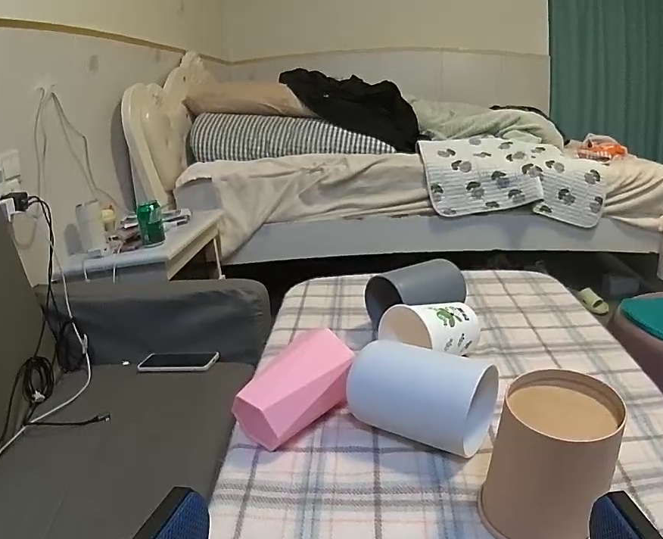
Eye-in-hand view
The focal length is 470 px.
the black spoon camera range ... not visible
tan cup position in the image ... (548, 463)
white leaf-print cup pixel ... (431, 327)
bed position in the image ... (415, 183)
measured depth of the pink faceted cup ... 33.9 cm
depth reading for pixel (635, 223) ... 149.4 cm
